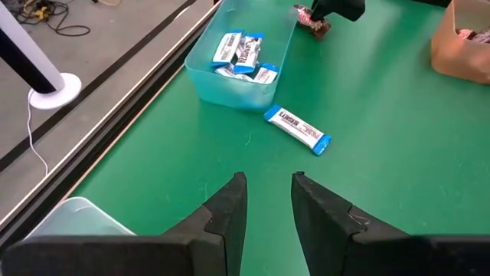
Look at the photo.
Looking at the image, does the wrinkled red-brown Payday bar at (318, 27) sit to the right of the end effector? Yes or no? yes
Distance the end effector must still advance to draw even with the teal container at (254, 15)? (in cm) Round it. 37 cm
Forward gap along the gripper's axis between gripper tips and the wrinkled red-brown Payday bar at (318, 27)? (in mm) 390 mm
